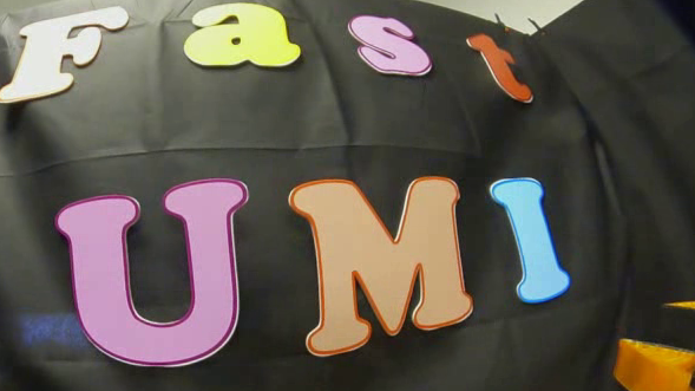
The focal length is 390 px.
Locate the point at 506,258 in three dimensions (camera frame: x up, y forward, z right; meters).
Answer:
(-0.112, 0.679, 0.315)

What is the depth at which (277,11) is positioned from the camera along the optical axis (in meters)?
0.790

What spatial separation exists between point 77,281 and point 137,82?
442 millimetres

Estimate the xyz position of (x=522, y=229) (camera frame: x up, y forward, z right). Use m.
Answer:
(-0.053, 0.693, 0.353)

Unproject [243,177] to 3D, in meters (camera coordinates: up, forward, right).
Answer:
(0.034, 0.594, -0.165)

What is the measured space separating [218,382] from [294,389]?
4.81 inches

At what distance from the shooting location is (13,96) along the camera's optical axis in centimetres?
51.8

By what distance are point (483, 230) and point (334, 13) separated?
0.620 meters

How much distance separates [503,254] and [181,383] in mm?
623

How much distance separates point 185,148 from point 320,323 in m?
0.390

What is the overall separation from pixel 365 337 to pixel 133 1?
3.202 ft

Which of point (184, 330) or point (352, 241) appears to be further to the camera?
point (352, 241)

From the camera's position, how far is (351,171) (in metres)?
0.657

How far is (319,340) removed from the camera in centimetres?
54.2

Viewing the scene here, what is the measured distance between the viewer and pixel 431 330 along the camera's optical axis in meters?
0.609

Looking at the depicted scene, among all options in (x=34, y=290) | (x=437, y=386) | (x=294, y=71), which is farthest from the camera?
(x=294, y=71)

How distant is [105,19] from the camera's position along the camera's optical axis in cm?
67.9

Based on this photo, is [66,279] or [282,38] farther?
[282,38]

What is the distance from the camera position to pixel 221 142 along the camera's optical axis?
0.609 metres

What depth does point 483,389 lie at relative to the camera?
57.9 centimetres

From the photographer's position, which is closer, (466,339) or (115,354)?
(115,354)

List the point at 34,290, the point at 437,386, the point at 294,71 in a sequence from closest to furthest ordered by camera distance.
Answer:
the point at 34,290
the point at 437,386
the point at 294,71

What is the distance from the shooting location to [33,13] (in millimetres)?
630
